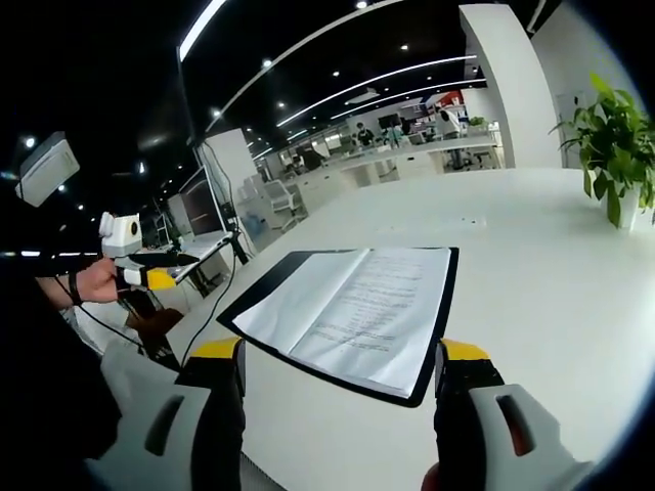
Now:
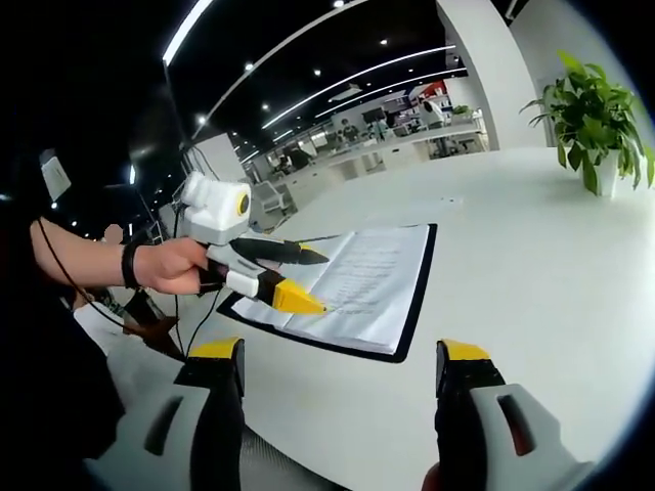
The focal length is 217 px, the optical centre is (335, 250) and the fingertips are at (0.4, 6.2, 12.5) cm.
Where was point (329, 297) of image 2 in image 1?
[340, 324]
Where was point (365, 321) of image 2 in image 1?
[380, 360]
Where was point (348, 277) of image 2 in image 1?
[362, 303]
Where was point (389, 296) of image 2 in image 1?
[407, 333]
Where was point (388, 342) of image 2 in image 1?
[404, 386]
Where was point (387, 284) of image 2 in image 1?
[405, 317]
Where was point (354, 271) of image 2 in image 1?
[369, 296]
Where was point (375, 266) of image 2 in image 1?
[391, 293]
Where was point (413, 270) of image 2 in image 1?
[434, 303]
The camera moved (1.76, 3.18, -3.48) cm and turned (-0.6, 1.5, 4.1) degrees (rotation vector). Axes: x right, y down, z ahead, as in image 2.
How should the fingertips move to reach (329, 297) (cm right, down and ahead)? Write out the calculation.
Match in image 1: (340, 324)
Lens distortion: too large to triangulate
Depth ≈ 35.4 cm
Right of the camera ≈ -1.1 cm
Down from the camera ≈ 7.8 cm
From the fingertips = (right, down, depth) − fingertips = (-1.1, 7.8, 35.4) − (0.4, 6.2, 12.5) = (-1.5, 1.6, 22.9) cm
Between the fingers? no
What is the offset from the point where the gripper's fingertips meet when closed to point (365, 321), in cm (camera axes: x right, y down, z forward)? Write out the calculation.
Match in image 1: (380, 360)
Lens distortion: too large to triangulate
Depth ≈ 27.2 cm
Right of the camera ≈ 4.0 cm
Down from the camera ≈ 9.4 cm
From the fingertips = (right, down, depth) − fingertips = (4.0, 9.4, 27.2) − (0.4, 6.2, 12.5) = (3.6, 3.2, 14.7) cm
Between the fingers? no
